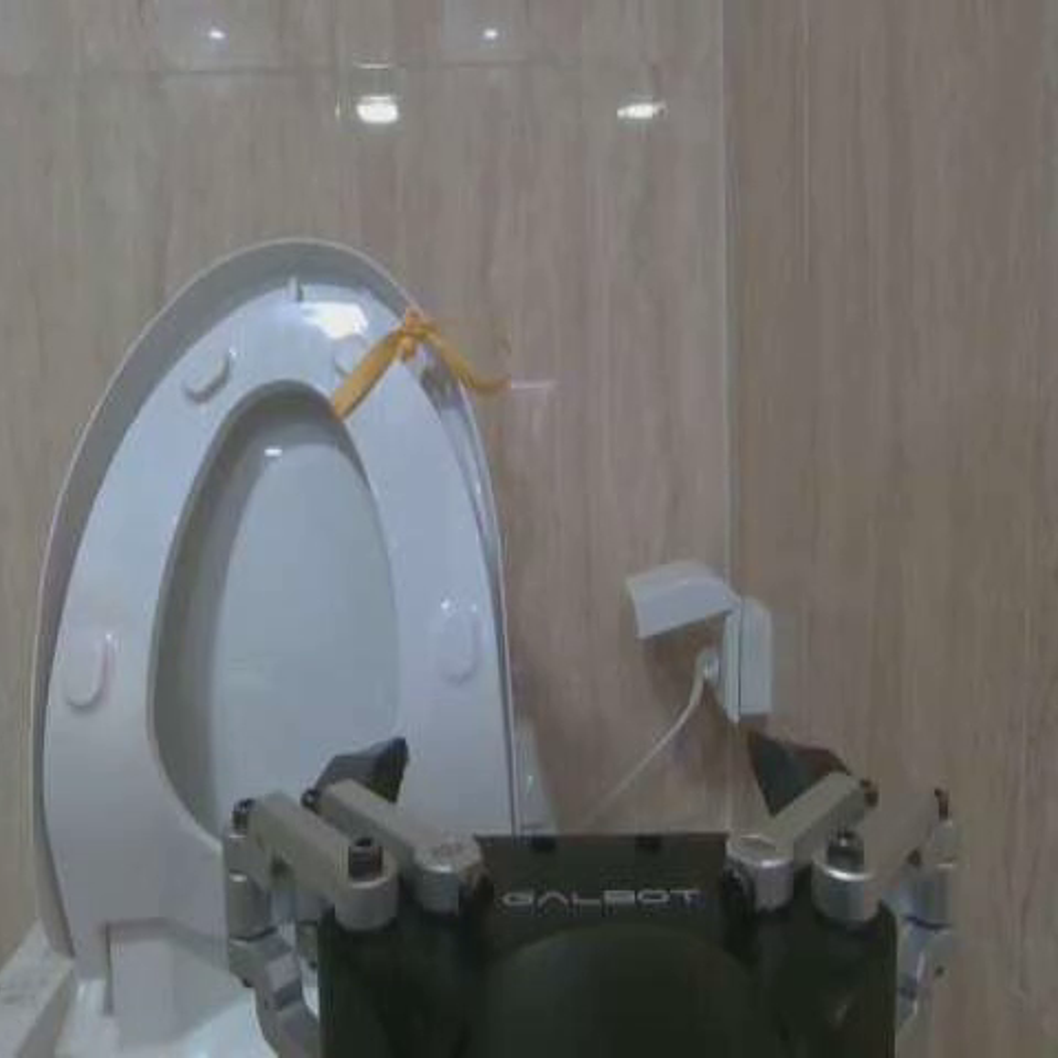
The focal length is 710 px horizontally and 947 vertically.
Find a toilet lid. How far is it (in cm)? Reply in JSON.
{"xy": [274, 585], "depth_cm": 63.4}
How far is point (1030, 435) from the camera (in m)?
0.411
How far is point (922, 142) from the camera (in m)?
0.510
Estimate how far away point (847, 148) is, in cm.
61.5
